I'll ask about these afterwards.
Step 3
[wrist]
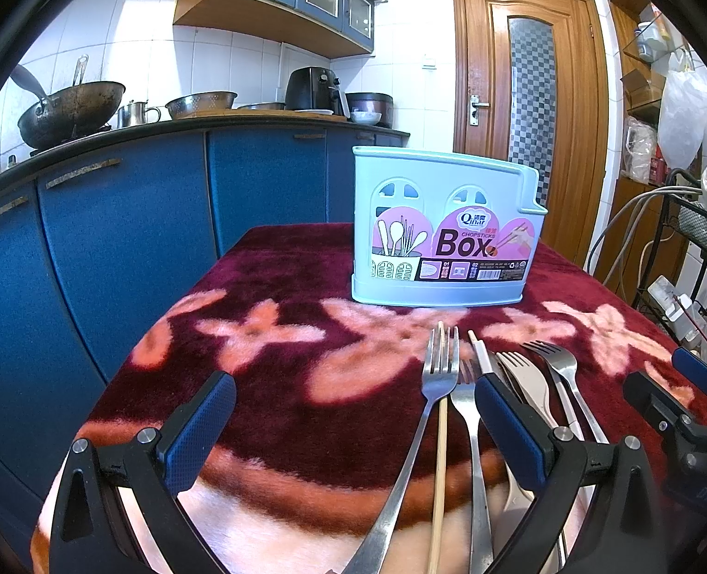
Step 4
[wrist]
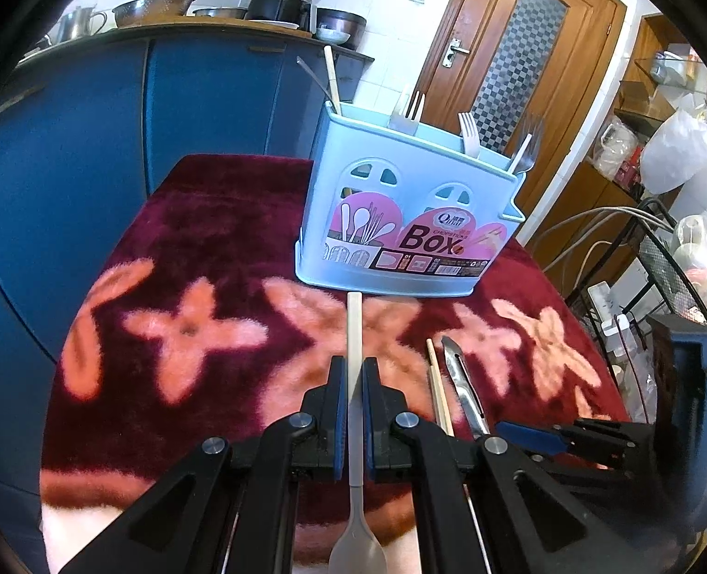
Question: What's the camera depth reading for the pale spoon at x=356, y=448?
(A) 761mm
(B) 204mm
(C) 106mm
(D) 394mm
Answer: C

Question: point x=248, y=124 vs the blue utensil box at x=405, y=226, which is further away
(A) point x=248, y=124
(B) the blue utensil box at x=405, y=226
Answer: A

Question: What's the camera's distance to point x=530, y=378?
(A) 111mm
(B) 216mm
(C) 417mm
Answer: B

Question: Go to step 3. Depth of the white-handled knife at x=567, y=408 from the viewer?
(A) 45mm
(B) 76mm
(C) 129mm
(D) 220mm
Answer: C

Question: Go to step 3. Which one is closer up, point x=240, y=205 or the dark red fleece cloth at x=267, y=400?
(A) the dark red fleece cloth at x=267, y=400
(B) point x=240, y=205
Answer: A

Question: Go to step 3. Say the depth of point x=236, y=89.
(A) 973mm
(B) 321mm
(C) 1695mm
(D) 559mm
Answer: A

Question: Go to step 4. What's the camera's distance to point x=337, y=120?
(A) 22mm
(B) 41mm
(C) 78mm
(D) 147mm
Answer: D

